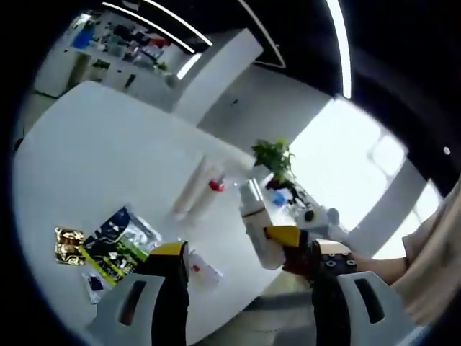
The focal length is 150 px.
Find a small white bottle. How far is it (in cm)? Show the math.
Location: (253, 212)
Opposite edges: (246, 230), (271, 221)
Span in pixels = sqrt((271 - 246)**2 + (230 - 221)**2) = 27 px
Actual span ~ 3.3 cm
Depth = focal length * actual span / span in pixels = 150 * 3.3 / 27 = 18.3 cm
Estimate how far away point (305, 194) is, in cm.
163.6
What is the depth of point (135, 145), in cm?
42.2
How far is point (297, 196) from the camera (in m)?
1.40
